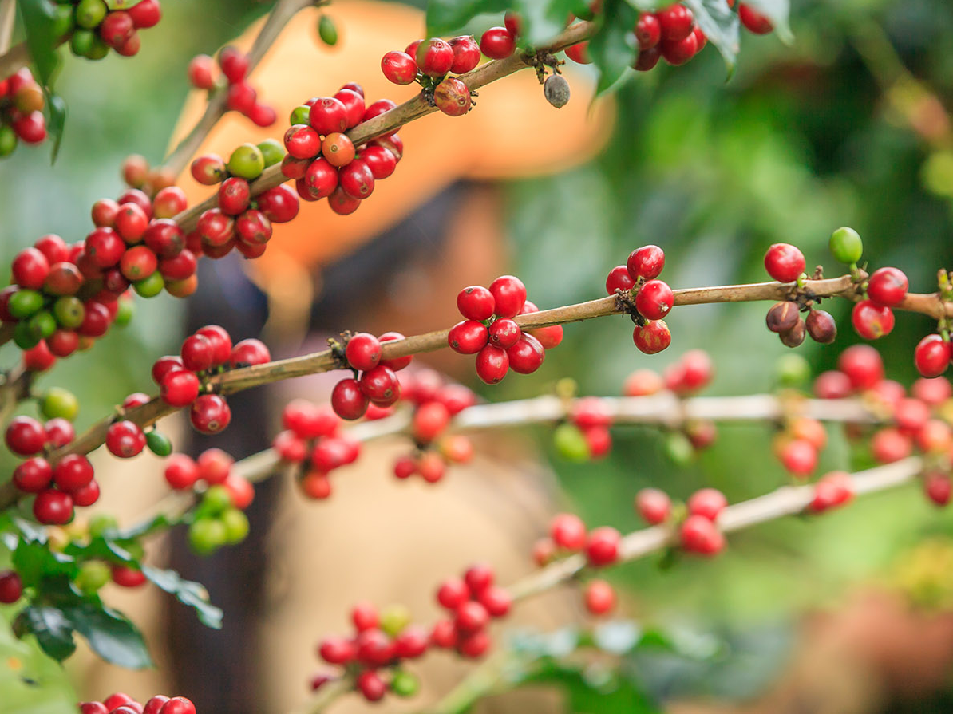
Query: whats closer to the camera the green leaf seen at <614, 41> or pixel <60, 597>
Result: The green leaf seen at <614, 41> is the nearer one.
Query: Depth reading at the cluster of red berries seen at <337, 151> in centimeters?
Result: It's 44 cm away.
Query: I'd like the distance from the camera to pixel <123, 266>. (in centimeters)
Result: That's 48 cm.
